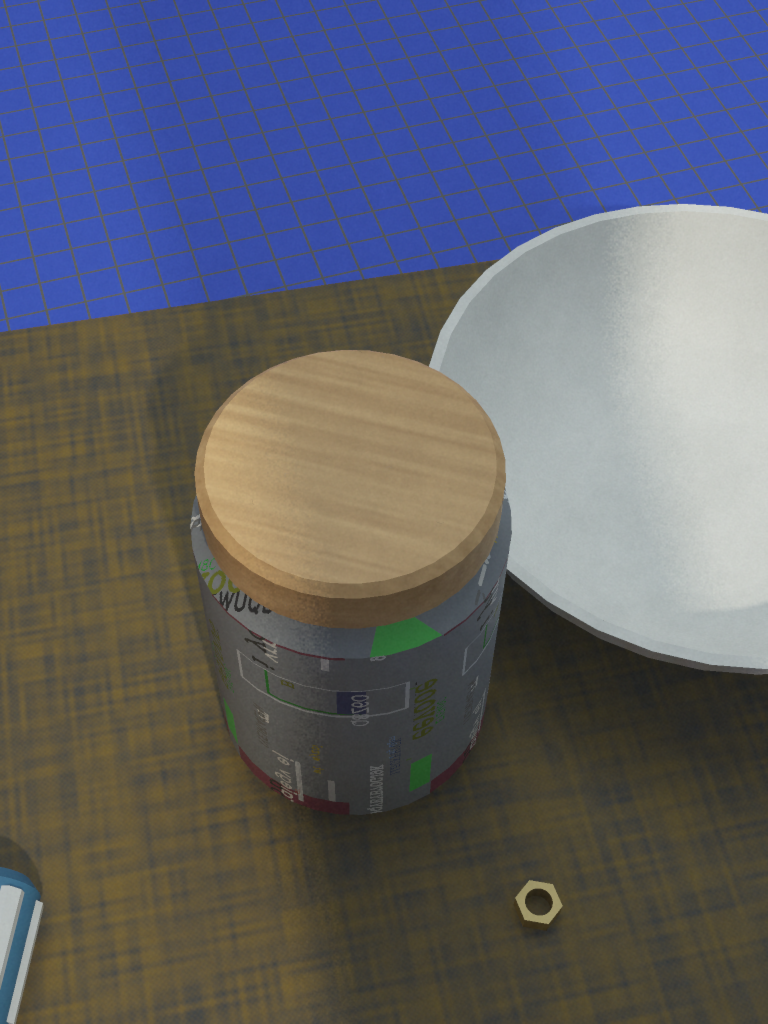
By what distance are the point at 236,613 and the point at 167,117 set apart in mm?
275

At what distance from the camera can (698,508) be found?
0.387 meters

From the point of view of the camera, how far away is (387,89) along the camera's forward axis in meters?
0.501

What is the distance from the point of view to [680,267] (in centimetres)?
40.7

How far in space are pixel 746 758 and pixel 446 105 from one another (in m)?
0.266

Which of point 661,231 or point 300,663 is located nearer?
point 300,663

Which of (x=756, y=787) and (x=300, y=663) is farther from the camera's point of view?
(x=756, y=787)

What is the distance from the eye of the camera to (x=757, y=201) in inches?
18.43

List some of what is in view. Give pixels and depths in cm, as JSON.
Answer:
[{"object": "jar", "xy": [352, 575], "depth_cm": 25.6}]

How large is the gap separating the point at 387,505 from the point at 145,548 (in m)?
0.136

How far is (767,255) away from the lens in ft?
1.318

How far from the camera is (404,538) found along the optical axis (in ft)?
0.856

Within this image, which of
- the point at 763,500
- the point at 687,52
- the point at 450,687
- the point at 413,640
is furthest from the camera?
the point at 687,52

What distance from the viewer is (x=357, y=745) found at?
300 mm

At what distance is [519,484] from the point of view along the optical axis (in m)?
0.384

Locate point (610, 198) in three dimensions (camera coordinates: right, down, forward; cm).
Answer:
(7.7, -10.7, 46.8)

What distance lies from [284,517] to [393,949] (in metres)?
0.117

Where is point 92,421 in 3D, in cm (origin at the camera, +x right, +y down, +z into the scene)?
(-8.7, -2.7, 40.9)
